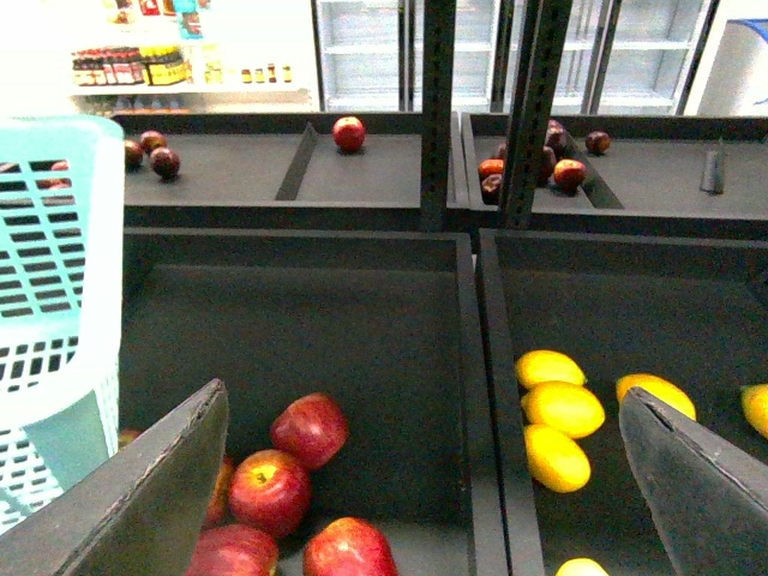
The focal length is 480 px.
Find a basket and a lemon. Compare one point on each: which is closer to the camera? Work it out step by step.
Basket: at (60, 216), depth ~ 41.8 cm
Lemon: at (558, 462), depth ~ 50.2 cm
Depths: 41.8 < 50.2
Answer: basket
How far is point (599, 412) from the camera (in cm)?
56.3
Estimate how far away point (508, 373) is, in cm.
57.6
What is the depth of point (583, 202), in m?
1.10
